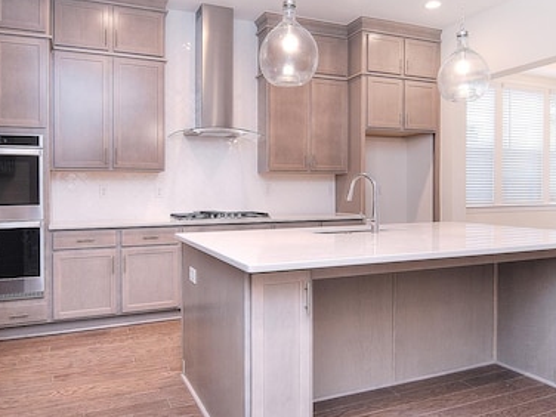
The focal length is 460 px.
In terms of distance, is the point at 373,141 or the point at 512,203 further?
the point at 512,203

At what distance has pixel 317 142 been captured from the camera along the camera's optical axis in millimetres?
5020

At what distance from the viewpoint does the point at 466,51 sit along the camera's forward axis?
2892 mm

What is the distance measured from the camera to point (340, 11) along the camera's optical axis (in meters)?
4.67

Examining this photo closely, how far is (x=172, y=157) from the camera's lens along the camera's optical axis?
185 inches

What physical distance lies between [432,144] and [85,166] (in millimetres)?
3757

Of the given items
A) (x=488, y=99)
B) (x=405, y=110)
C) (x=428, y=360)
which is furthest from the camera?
(x=488, y=99)

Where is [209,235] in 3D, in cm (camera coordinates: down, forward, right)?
(16, 268, -40)

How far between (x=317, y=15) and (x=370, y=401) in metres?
3.80

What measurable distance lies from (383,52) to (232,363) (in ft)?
13.1

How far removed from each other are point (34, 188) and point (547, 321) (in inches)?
147

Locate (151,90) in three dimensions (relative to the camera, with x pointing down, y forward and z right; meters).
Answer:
(-1.11, 4.28, -1.19)

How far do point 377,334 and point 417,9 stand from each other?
11.4 feet

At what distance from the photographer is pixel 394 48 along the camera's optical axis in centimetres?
504

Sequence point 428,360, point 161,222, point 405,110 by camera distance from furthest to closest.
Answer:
point 405,110
point 161,222
point 428,360

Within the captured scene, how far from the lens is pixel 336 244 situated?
7.82 ft

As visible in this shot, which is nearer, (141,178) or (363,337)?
(363,337)

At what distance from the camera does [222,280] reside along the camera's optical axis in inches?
85.3

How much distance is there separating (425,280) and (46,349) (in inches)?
108

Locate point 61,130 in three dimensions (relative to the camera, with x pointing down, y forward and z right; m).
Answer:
(-0.68, 3.98, -1.89)

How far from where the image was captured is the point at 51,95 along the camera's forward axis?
12.8ft

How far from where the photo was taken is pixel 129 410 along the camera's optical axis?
2.50 m

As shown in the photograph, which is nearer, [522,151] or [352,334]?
[352,334]
